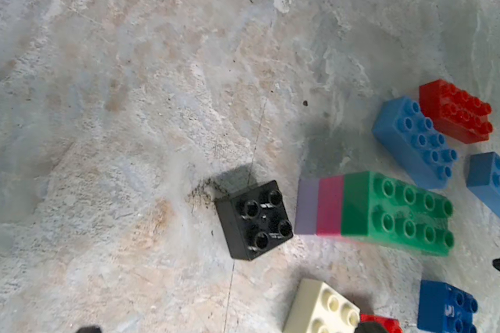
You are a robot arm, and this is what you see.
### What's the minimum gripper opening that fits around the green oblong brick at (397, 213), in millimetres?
31 mm

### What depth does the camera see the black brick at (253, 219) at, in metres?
0.206 m

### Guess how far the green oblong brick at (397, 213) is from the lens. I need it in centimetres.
20.8 cm

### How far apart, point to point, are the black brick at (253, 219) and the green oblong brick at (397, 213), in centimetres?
7.7 cm

